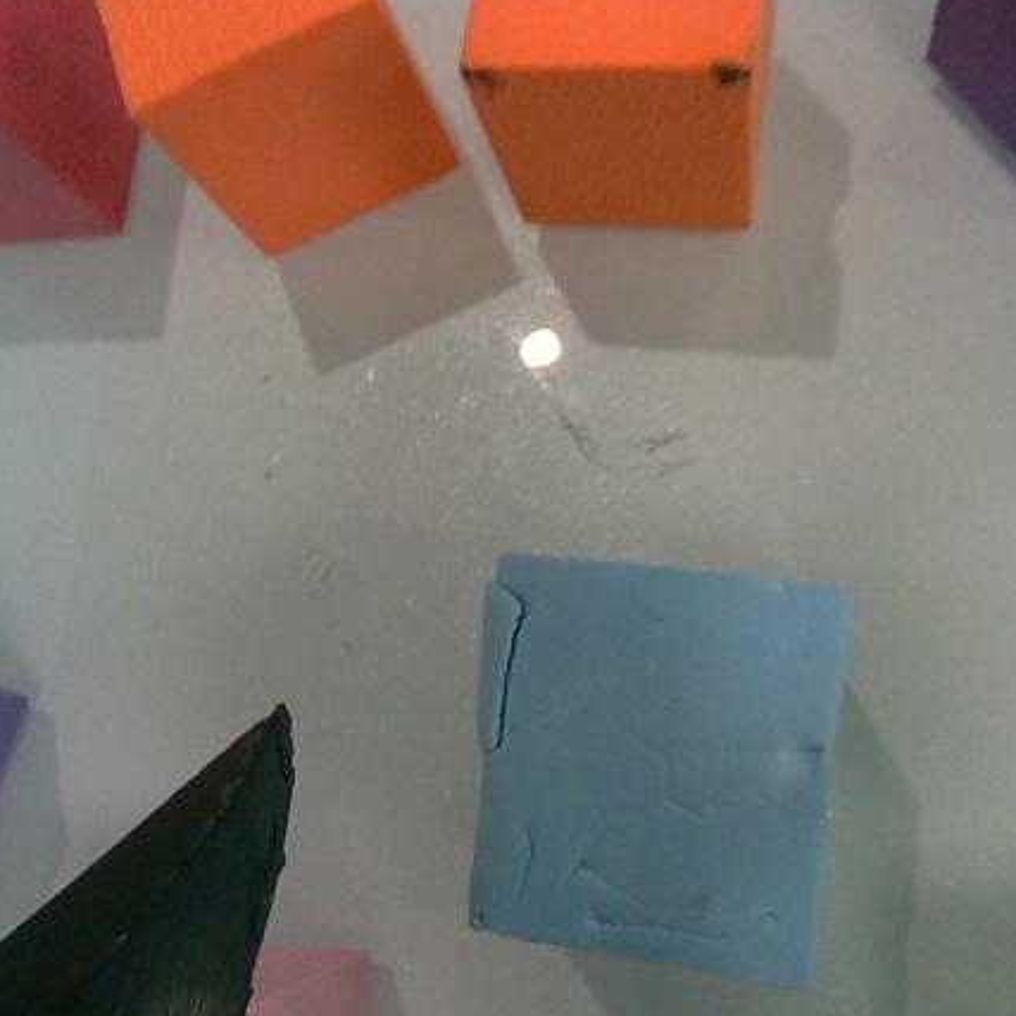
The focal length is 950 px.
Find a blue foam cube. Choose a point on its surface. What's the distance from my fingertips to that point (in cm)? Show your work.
Where the fingertips would meet: at (644, 728), depth ≈ 10.0 cm
Blue foam cube: at (655, 700), depth ≈ 14.6 cm
Forward = object depth − fingertip depth = 14.6 − 10.0 = 4.6 cm
Right of the fingertips ≈ 0.5 cm
Down from the fingertips ≈ 0.6 cm
Distance = √(forward² + right² + down²) = √(4.6² + 0.5² + 0.6²) = 4.7 cm
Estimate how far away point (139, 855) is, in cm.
7.7
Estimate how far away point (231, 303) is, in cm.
25.8
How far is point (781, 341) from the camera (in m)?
0.227
